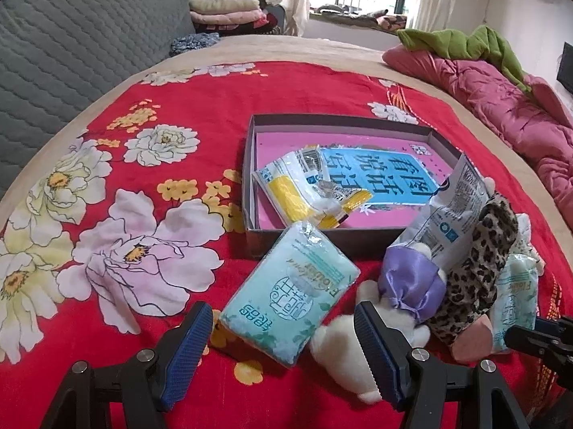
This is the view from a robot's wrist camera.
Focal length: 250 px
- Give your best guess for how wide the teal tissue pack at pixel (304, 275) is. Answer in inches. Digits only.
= 1.9
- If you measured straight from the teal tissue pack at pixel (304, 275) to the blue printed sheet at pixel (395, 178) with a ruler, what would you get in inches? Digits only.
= 8.0
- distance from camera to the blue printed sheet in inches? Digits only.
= 10.7
